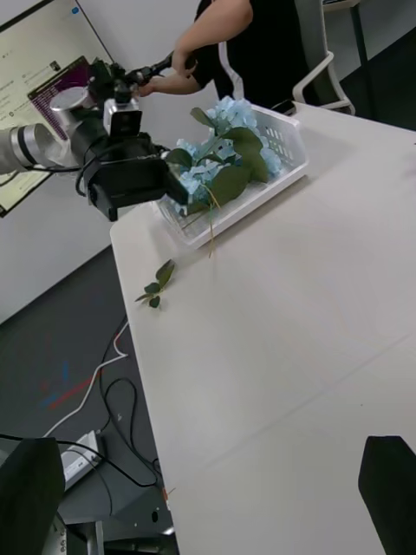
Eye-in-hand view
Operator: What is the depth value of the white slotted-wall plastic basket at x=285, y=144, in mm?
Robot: Approximately 799 mm.
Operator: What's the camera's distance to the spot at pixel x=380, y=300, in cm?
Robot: Approximately 49 cm.
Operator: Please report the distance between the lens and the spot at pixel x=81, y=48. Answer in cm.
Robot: Approximately 185 cm.
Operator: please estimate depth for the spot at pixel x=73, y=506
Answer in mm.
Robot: Approximately 1399 mm.
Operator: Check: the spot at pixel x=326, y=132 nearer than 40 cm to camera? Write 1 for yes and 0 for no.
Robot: 0
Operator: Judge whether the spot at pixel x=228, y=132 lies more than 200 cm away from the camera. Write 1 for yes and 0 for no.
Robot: 0
